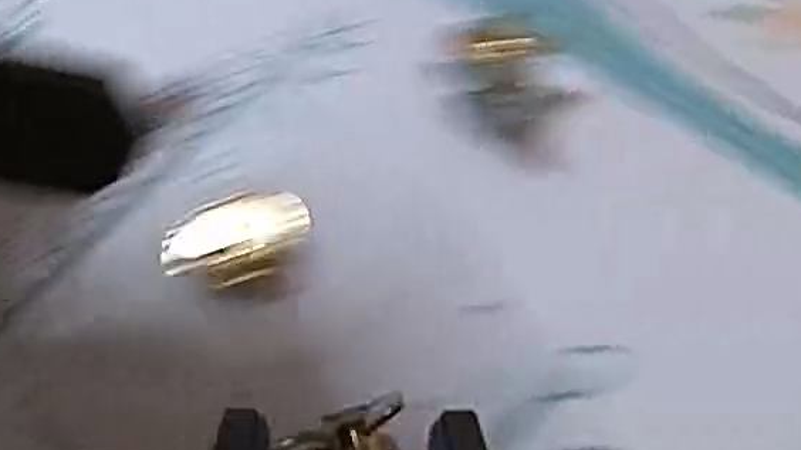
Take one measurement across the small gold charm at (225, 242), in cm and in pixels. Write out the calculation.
Physical size ~ 3.0 cm
Endpoints: (161, 262), (311, 218)
Size in pixels = sqrt((311 - 161)**2 + (262 - 218)**2) = 156 px
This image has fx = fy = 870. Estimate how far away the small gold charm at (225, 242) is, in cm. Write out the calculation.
Distance = focal length * physical size / size in pixels = 870 * 3.0 / 156 = 16.7 cm
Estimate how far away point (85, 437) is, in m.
0.14
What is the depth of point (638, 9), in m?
0.18
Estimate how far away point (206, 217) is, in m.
0.16
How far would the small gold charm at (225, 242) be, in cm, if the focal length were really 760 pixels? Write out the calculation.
Distance = focal length * physical size / size in pixels = 760 * 3.0 / 156 = 14.6 cm
